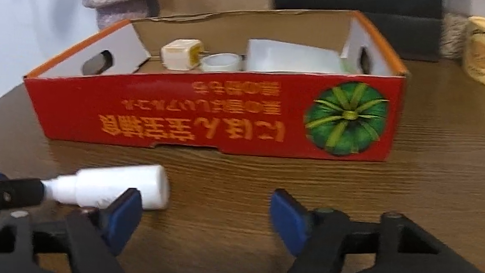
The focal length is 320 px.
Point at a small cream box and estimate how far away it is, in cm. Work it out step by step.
Position in the image: (181, 53)
Edges: (160, 54), (199, 54)
Apparent size = 199 − 160 = 39 px
Physical size ≈ 5.3 cm
Depth = focal length × physical size / apparent size = 320 × 5.3 / 39 = 43.5 cm
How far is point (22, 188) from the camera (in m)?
0.169
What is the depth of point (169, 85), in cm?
22.5
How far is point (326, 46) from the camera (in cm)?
39.2
